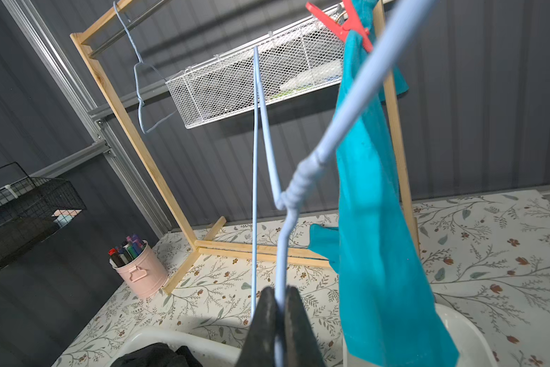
What planar nudge makes the fingers point straight at the white basket at (301, 52)?
[a] left 30 millimetres, down 66 millimetres
[b] right 30 millimetres, up 66 millimetres
[c] left 30 millimetres, up 66 millimetres
[d] right 30 millimetres, down 66 millimetres
Answer: b
What planar nudge makes the fingers point straight at the red clothespin?
[a] left 49 millimetres, down 97 millimetres
[b] right 49 millimetres, down 97 millimetres
[c] left 49 millimetres, up 97 millimetres
[d] right 49 millimetres, up 97 millimetres
Answer: d
Tell me whether the jaws would still fall short of the red clothespin once pushed 57 millimetres along their axis.
[a] Yes
[b] No
Answer: a
